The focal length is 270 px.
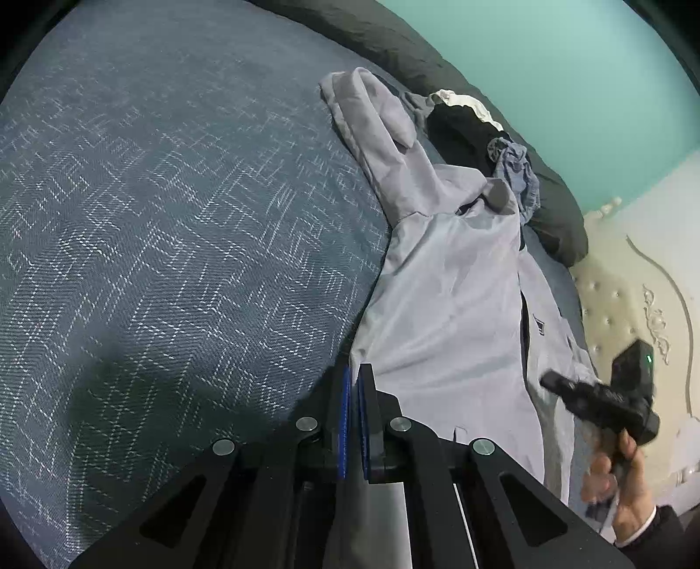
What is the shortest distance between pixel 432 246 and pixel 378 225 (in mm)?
44

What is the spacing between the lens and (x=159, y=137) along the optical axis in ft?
0.35

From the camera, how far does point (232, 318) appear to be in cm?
10.6

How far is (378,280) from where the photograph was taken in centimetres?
17.0

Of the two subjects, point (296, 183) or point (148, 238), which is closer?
point (148, 238)

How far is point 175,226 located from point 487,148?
650 mm

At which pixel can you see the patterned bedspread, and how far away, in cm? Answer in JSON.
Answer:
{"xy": [174, 218], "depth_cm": 10.2}

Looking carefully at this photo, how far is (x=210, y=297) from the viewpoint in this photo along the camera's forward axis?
10.3 cm

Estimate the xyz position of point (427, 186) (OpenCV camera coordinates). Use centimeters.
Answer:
(7.5, -10.6, 23.9)

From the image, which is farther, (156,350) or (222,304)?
(222,304)

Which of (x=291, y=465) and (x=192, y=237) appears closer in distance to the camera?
(x=291, y=465)

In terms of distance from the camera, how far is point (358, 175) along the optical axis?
0.21 m

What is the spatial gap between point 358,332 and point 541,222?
1.14 meters

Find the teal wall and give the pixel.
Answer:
(568,88)

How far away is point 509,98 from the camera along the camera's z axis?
72.9 cm

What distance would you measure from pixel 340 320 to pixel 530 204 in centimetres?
67.4

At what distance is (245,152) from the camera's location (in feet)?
0.48

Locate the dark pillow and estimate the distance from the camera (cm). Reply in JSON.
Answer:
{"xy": [556, 210], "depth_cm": 84.6}

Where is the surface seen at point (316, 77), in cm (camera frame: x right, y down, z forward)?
(-4.8, -30.9, 28.6)

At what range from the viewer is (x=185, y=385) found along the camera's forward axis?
0.273ft
